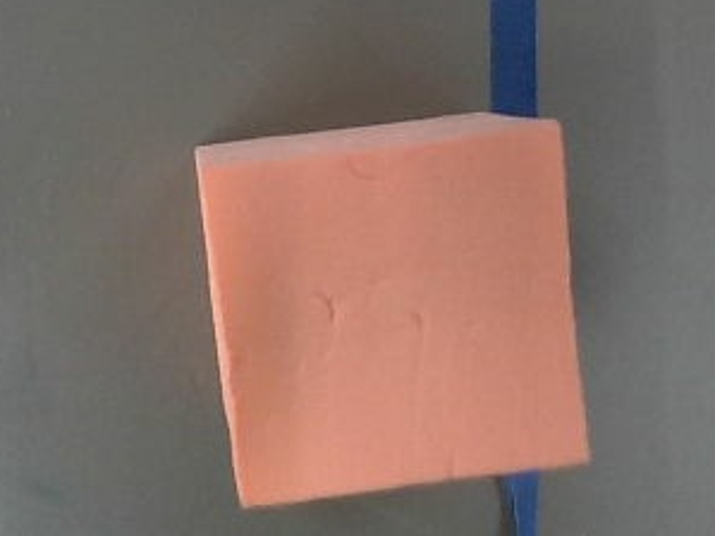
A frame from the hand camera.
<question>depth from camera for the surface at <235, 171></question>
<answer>7.1 inches</answer>
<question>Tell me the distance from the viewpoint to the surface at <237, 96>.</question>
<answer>9.3 inches</answer>
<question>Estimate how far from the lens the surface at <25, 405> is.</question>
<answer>9.6 inches</answer>
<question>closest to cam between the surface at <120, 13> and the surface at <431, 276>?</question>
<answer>The surface at <431, 276></answer>
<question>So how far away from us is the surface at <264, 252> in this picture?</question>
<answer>7.2 inches</answer>
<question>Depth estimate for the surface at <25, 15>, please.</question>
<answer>8.9 inches</answer>
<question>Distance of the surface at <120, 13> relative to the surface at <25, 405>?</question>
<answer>3.5 inches</answer>
